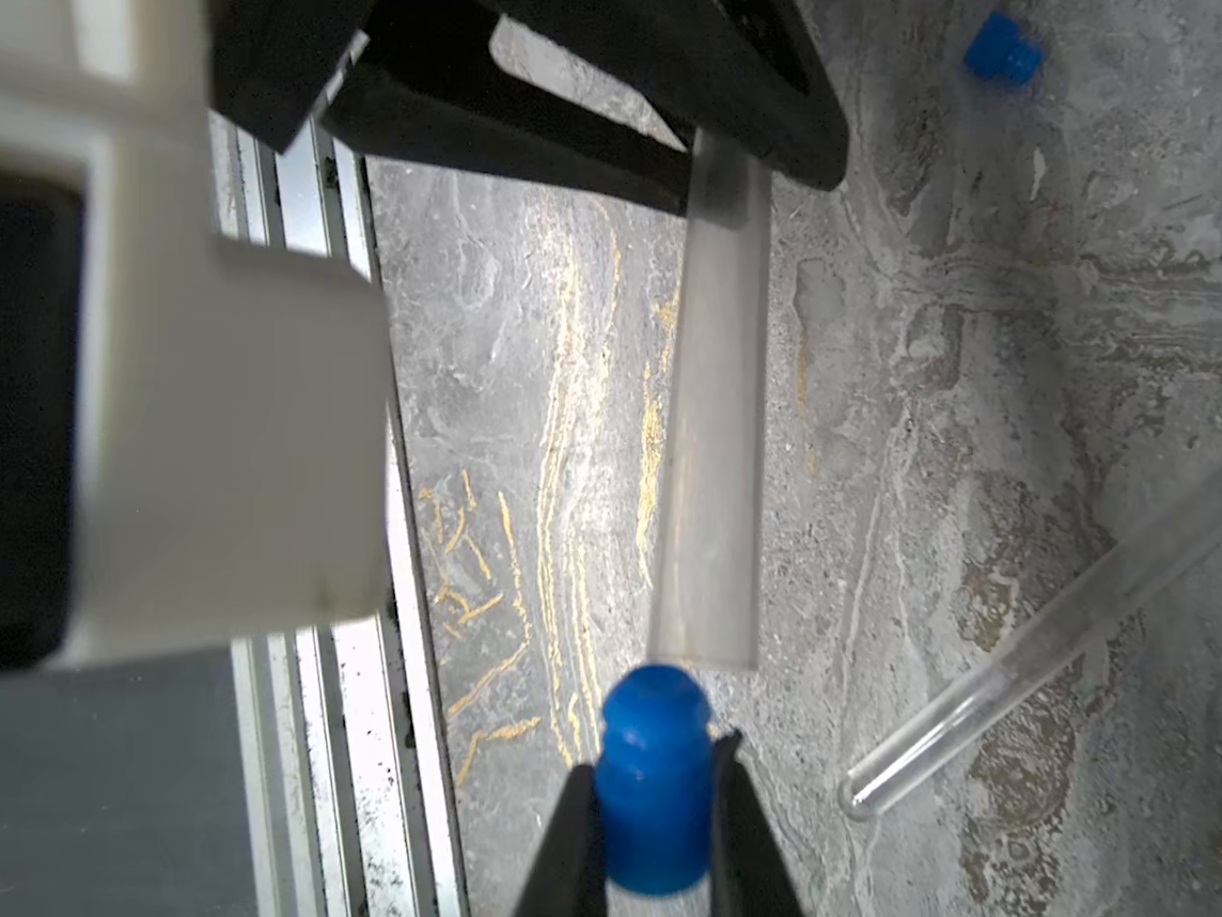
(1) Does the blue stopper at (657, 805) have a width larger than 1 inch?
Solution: nope
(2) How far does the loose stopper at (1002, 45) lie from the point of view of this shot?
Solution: The camera is separated from the loose stopper at (1002, 45) by 8.6 inches.
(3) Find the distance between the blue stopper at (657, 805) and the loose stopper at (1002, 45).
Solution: The segment joining the blue stopper at (657, 805) and the loose stopper at (1002, 45) has a length of 8.8 inches.
